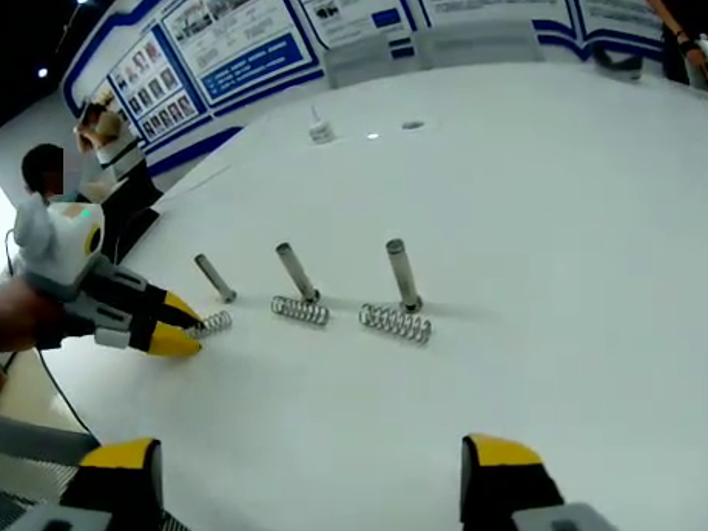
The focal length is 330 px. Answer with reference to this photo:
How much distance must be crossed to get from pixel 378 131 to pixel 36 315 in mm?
562

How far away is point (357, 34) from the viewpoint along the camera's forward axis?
1.808 m

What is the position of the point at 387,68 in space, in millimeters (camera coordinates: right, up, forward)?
(242, 1208, 1729)

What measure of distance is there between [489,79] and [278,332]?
2.590 ft

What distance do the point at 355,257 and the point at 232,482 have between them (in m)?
0.215

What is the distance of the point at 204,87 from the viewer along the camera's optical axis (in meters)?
2.385

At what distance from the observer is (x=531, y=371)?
0.168 meters

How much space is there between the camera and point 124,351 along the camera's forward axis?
30.8 cm

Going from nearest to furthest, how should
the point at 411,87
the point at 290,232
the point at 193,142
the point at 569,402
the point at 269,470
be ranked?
the point at 569,402 → the point at 269,470 → the point at 290,232 → the point at 411,87 → the point at 193,142

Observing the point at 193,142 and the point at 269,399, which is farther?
the point at 193,142

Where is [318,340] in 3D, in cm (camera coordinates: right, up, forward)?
(-2.6, -5.6, 23.8)

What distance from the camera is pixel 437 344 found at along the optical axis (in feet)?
0.672

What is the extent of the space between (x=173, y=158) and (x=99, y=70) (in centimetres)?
154.8

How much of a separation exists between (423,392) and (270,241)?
0.260 metres

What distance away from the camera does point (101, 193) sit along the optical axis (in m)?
0.844

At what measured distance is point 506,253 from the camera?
244 mm

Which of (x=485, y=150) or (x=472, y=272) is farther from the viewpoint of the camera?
(x=485, y=150)

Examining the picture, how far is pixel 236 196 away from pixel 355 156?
218 millimetres

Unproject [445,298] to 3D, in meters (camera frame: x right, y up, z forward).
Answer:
(0.067, -0.024, 0.232)

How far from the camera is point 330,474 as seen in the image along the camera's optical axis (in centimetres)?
15.7

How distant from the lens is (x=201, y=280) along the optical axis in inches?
14.34

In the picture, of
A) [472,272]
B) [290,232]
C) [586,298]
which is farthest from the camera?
[290,232]

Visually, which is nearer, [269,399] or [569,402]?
[569,402]
